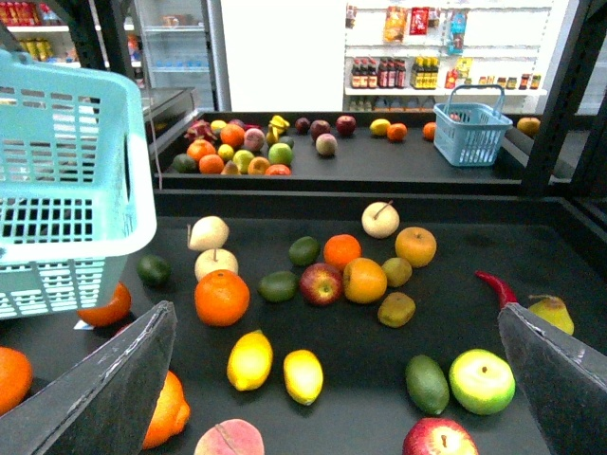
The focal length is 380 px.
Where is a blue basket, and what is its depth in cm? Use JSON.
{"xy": [77, 196], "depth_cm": 56.0}
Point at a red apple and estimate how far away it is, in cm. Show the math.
Position in the image: (434, 435)
Edge pixels: (406, 436), (470, 436)
Size in pixels = 470 − 406 = 64 px
Physical size ≈ 7.2 cm
Distance from the camera = focal length × physical size ÷ size in pixels = 380 × 7.2 ÷ 64 = 42.8 cm
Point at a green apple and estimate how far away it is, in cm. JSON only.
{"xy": [481, 378], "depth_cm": 49.9}
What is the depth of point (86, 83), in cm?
46.5
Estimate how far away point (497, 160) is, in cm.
137.7
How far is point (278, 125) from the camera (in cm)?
174.8
